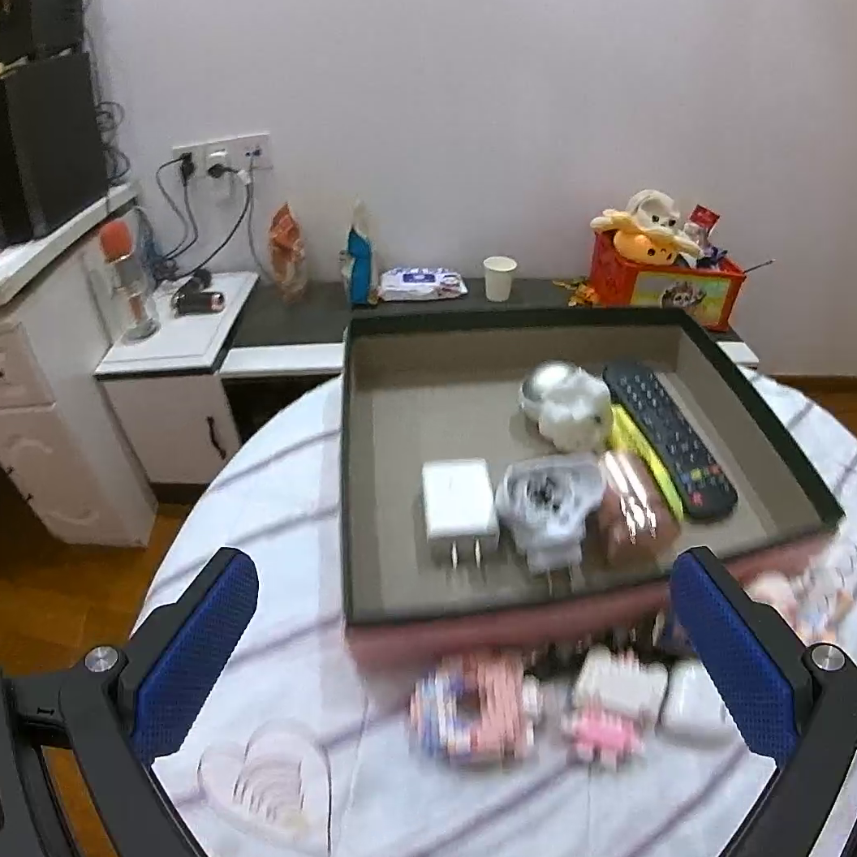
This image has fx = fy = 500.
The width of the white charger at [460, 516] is 1.5 inches.
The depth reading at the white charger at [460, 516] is 10.4 inches.
